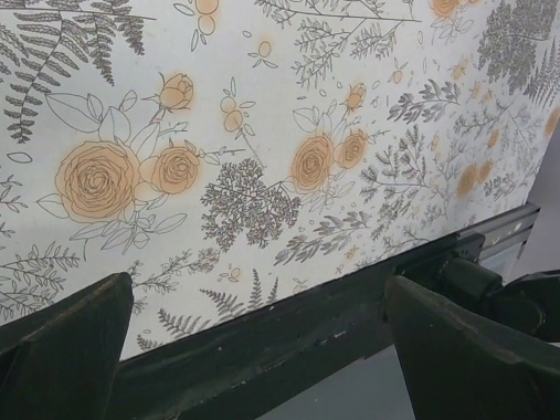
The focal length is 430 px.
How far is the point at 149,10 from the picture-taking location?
190mm

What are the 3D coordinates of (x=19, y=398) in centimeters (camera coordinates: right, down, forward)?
(-4.9, 3.5, 7.7)

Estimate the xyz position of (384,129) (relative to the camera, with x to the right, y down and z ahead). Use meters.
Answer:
(0.081, -0.062, 0.344)

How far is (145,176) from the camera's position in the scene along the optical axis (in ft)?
0.711

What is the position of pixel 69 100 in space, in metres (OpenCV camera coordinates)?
(-0.089, -0.046, 0.180)

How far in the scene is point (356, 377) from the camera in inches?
19.22

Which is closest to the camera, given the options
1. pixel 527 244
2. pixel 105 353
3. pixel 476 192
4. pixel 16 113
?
pixel 105 353

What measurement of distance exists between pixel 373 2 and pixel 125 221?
0.206 m

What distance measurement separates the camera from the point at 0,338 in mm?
84

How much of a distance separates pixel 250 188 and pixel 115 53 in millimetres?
112

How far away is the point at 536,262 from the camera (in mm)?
721

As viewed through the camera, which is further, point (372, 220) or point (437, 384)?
point (372, 220)

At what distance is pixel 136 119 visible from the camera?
8.00 inches

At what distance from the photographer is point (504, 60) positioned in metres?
0.436

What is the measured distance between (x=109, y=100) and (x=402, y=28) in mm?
216

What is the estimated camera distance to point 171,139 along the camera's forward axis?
0.722 feet

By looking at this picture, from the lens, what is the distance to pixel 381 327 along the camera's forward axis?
1.574ft

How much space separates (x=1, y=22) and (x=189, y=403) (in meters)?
0.259

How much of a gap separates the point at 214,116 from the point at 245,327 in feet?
0.529

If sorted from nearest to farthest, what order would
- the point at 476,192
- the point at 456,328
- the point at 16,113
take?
the point at 456,328 → the point at 16,113 → the point at 476,192

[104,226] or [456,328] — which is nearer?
[456,328]

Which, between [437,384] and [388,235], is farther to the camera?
[388,235]

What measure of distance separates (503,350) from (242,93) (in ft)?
0.629
